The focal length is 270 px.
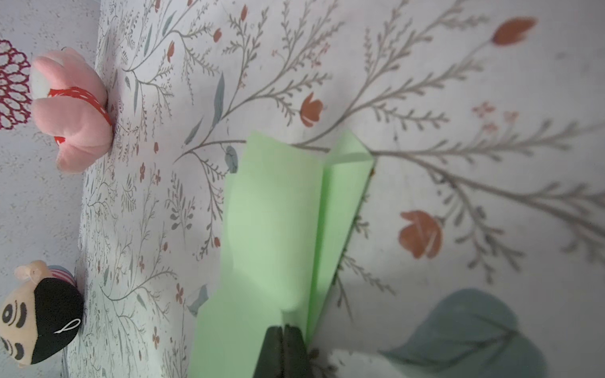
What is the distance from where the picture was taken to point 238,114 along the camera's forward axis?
13.5 centimetres

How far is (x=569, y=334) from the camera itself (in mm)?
53

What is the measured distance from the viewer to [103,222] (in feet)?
1.148

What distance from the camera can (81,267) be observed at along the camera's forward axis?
18.14 inches

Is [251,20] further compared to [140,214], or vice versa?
[140,214]

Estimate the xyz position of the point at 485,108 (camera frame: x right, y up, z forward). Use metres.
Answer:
(0.042, 0.017, 0.064)

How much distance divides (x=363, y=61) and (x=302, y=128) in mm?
30

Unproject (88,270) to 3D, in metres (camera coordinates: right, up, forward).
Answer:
(-0.348, -0.124, 0.410)

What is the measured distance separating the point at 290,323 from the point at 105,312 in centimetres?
33.3

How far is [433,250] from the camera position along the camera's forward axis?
0.070 metres

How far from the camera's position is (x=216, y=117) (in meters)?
0.151

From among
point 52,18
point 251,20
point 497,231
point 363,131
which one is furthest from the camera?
point 52,18

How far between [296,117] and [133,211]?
0.228 meters

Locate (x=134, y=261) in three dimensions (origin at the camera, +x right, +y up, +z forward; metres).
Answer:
(-0.159, -0.064, 0.241)

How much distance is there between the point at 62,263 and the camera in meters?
0.549

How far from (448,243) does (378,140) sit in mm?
32

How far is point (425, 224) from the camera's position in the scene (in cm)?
7.1

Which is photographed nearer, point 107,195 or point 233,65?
point 233,65

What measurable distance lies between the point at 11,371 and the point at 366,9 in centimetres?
84.4

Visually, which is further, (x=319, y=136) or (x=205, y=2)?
(x=205, y=2)

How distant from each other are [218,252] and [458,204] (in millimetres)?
113

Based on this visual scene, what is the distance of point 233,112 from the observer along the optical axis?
139mm

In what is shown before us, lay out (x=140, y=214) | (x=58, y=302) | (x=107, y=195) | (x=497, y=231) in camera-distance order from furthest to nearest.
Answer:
(x=58, y=302) → (x=107, y=195) → (x=140, y=214) → (x=497, y=231)
